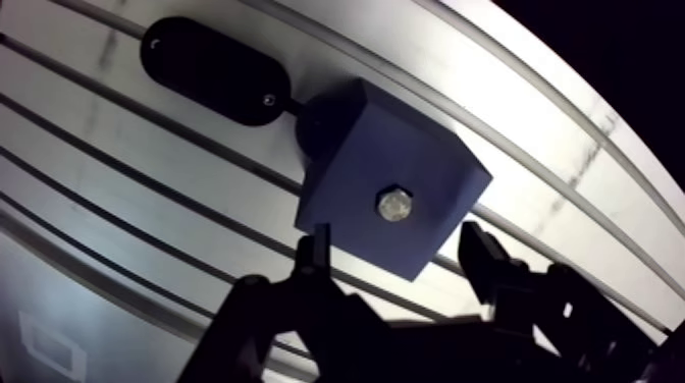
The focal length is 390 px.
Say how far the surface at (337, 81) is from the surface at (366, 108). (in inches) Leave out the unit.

3

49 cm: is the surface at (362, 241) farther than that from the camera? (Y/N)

N.

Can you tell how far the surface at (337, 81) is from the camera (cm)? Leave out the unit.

23

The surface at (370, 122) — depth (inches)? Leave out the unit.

7

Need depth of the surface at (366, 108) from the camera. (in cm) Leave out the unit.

17

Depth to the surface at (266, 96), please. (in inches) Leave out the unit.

9

